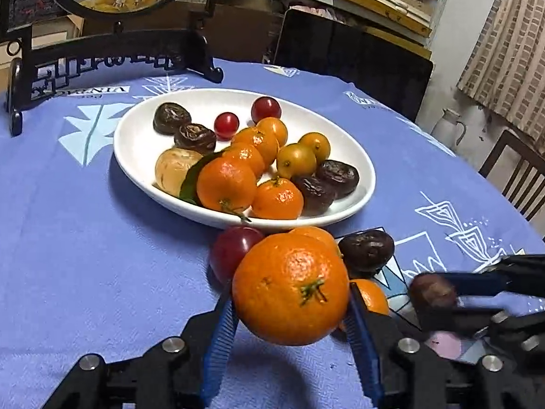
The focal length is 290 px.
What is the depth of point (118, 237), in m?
0.178
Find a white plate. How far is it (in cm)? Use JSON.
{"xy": [138, 146], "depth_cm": 23.7}
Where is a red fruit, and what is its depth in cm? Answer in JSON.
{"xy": [235, 241], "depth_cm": 16.4}
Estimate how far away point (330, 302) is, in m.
0.095
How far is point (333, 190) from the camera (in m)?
0.245
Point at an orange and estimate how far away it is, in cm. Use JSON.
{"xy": [290, 286], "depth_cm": 9.4}
